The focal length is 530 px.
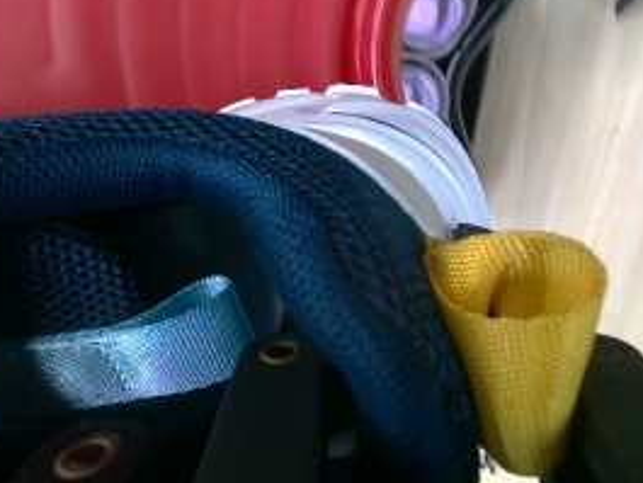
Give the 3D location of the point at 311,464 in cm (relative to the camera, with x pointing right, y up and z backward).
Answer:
(-0.1, -2.3, -5.6)

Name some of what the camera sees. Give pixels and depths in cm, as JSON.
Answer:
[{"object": "padded heel collar", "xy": [272, 185], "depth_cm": 8.2}]

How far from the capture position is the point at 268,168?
3.29 inches

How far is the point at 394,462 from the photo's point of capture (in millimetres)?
70

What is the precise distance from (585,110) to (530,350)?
0.439 m

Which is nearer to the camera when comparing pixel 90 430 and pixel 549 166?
pixel 90 430

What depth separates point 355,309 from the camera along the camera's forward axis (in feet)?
0.237

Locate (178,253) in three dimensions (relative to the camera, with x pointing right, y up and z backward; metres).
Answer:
(-0.027, -0.002, -0.102)

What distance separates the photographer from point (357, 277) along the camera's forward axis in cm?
7.4

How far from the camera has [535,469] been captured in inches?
2.71

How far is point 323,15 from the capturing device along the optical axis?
18.3cm

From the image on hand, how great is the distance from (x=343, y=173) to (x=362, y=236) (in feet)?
0.043

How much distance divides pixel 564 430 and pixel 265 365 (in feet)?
0.135

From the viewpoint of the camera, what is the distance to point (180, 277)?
4.09 inches

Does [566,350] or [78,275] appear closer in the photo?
[566,350]

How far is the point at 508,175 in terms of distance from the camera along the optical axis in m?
0.465

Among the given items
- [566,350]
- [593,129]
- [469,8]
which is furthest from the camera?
[593,129]
